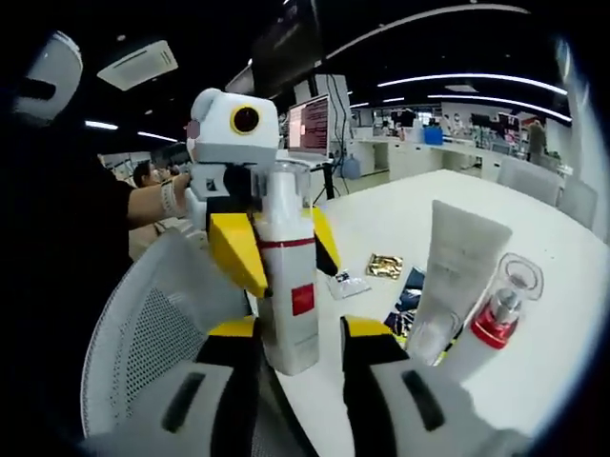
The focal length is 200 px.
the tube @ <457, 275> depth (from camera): 0.102 meters
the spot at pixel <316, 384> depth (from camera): 0.174 meters
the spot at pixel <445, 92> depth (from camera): 3.157 meters
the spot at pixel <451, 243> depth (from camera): 0.104 meters
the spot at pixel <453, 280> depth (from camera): 0.105 meters
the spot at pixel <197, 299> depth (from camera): 0.246 meters
